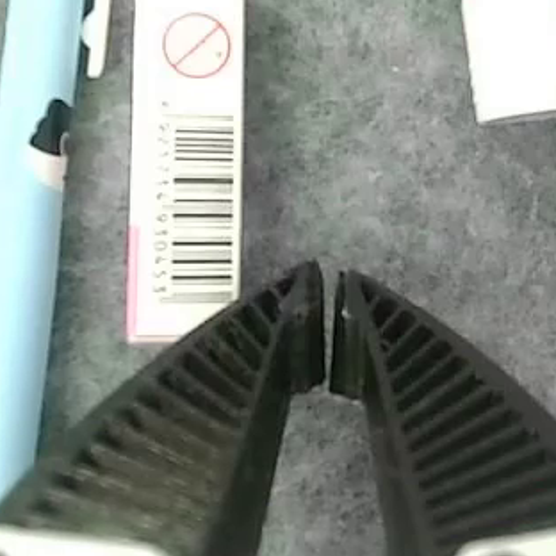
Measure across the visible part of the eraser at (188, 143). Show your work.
True size: about 1.6 cm
Edges: (130, 142), (242, 145)
Apparent size = sqrt((242 - 130)^2 + (145 - 142)^2) = 112 px
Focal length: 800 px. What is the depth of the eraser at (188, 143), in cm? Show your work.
Depth = focal length * true size / apparent size = 800 * 1.6 / 112 = 11.4 cm
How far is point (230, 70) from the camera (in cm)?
11.9
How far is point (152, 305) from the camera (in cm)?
11.5
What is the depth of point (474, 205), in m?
0.140
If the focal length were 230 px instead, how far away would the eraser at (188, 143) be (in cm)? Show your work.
Depth = focal length * true size / apparent size = 230 * 1.6 / 112 = 3.3 cm
